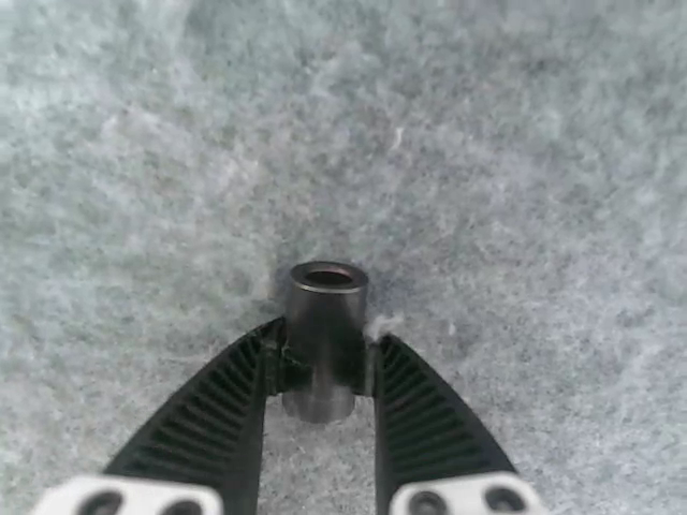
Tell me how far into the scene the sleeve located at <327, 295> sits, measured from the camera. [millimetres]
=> About 104 mm from the camera.
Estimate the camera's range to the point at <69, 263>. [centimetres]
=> Depth: 12.0 cm.
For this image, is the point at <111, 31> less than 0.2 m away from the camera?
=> yes
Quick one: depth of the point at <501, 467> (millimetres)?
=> Estimated at 79 mm.
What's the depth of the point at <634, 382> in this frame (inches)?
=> Roughly 5.4 in.
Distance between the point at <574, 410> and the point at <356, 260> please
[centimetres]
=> Looks like 7.9 cm.
